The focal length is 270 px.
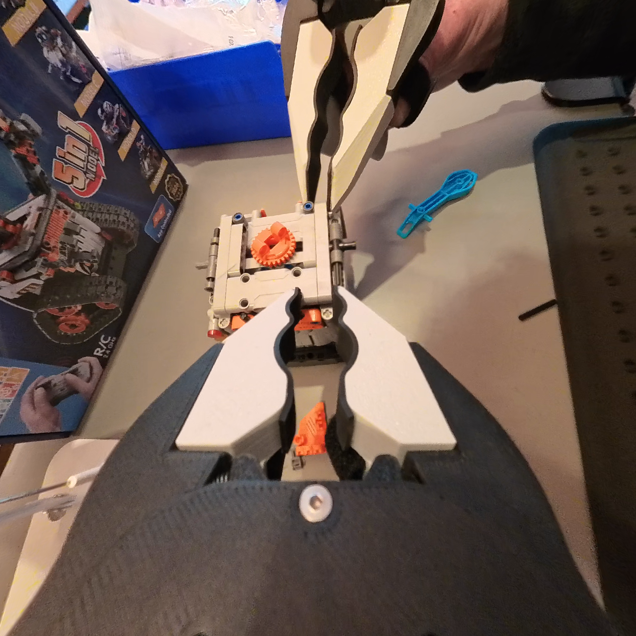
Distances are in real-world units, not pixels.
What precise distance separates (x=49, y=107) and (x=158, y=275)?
0.158 meters

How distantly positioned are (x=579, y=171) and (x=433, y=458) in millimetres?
315

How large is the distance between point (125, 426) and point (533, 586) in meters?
0.316

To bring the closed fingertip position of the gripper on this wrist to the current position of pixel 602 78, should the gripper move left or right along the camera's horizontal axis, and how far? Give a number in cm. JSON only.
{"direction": "right", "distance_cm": 29.8}

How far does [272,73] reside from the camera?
0.277m

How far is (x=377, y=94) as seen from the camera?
143mm

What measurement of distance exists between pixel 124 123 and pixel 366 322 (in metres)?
0.327

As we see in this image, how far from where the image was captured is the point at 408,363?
0.086 metres

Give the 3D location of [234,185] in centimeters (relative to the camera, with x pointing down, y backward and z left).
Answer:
(-16.9, -34.2, 10.7)

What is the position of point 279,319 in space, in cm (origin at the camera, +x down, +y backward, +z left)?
(0.1, -10.6, 1.6)

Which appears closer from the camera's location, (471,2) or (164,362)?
(471,2)

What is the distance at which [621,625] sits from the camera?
0.490 feet

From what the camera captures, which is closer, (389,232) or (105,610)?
(105,610)

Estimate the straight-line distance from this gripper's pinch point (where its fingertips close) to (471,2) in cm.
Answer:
19.9

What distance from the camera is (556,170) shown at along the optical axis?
9.63 inches

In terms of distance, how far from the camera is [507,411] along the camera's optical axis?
7.95 inches

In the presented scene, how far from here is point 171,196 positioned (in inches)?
13.08

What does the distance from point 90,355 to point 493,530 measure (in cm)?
34.0

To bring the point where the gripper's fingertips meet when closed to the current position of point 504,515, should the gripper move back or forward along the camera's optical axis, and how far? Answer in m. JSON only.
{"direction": "back", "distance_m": 0.101}

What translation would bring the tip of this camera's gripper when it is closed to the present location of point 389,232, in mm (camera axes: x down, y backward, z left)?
(-73, -124, -73)

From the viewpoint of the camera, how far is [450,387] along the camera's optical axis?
7.7 cm

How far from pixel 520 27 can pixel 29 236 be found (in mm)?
387

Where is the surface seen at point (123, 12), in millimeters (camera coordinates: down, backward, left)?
(-283, -247, 180)

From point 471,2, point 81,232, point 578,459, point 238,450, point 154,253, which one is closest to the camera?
point 238,450

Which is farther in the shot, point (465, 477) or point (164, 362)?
point (164, 362)

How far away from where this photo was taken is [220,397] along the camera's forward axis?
0.074 metres

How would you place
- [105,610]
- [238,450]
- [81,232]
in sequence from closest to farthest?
[105,610] → [238,450] → [81,232]
